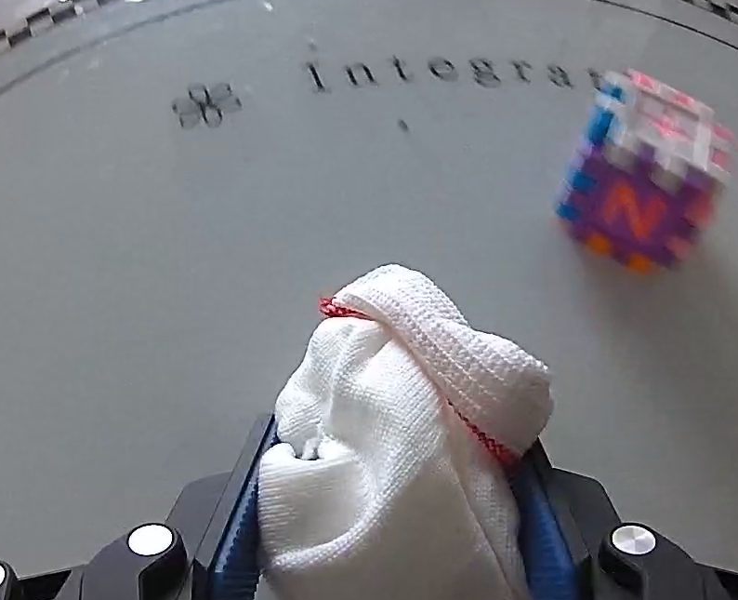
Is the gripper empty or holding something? holding something
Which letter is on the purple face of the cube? N
Compared with the spot at (325, 326), is the spot at (437, 169) farther from the camera? Answer yes or no. yes
How far does the camera sit from the spot at (289, 324)? A rough figure will do. approx. 140 mm
Determine whether the spot at (711, 524) or the spot at (21, 287) is closer to the camera. the spot at (711, 524)
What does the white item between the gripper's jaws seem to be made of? It seems to be made of knitted fabric.
Compare the white knitted cloth at (412, 501) with the colourful foam puzzle cube at (639, 185): which one is closer to the camera? the white knitted cloth
